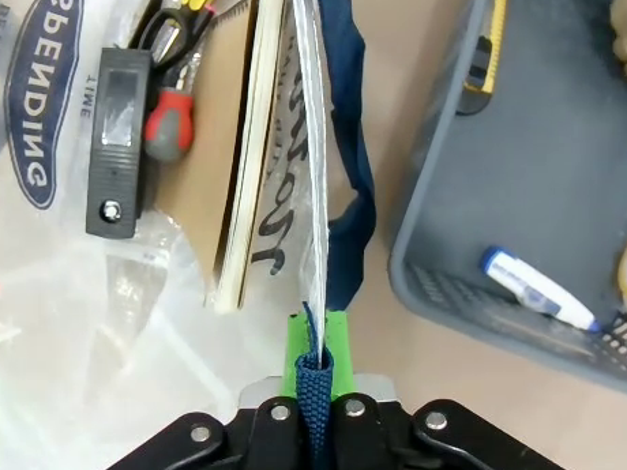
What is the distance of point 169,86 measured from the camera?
0.307 meters

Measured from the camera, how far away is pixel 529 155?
0.332 metres

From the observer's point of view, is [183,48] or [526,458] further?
[183,48]

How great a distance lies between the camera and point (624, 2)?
0.819 ft

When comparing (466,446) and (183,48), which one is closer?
(466,446)

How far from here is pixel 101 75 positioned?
275mm

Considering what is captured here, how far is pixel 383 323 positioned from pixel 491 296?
7.9cm

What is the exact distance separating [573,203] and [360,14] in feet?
0.684

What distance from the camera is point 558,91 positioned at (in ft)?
1.072

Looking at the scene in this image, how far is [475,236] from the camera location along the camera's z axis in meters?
0.340

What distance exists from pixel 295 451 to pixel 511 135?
0.304m

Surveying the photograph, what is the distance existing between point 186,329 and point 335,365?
249mm

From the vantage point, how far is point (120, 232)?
0.288 meters

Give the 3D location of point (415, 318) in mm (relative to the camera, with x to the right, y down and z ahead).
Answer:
(73, 60, 347)

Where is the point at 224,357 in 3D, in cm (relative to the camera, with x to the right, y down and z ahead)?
(-6.3, 8.9, 34.5)

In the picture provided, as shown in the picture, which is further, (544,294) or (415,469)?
(544,294)

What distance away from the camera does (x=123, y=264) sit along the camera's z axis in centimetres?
32.8
